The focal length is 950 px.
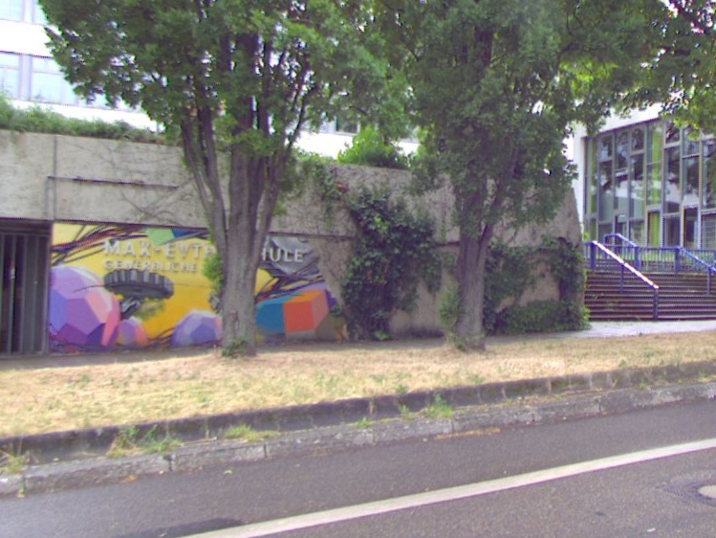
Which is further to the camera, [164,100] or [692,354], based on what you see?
[164,100]

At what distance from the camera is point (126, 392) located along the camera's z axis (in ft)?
31.4

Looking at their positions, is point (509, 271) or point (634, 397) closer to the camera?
point (634, 397)

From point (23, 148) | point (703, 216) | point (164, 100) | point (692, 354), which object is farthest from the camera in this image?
point (703, 216)

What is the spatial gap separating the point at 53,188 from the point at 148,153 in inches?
71.9

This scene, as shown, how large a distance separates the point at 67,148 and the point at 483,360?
9.87 meters

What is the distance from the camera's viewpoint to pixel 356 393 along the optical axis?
9082 mm

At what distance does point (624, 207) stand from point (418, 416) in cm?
4079

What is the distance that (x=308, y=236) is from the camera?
65.7ft

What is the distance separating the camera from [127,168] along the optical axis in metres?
18.8

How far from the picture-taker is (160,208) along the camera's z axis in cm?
1894

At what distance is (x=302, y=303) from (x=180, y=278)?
251 centimetres

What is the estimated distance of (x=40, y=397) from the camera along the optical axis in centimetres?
956

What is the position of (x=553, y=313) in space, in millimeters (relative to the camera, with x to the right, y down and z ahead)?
(4652, 1027, 22210)

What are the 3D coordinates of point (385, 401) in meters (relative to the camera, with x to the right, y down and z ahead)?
(0.28, 1.21, 9.08)

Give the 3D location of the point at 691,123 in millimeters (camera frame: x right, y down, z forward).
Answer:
(8935, -3781, 24452)

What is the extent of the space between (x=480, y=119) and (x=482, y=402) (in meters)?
3.42

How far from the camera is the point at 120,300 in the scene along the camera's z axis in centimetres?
1854

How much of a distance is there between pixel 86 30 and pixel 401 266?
8979mm

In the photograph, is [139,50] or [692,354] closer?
[692,354]

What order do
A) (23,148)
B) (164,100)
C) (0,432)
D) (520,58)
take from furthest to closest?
(23,148) → (164,100) → (520,58) → (0,432)

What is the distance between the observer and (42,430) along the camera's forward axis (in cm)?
776

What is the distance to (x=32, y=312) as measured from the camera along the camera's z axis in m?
19.4
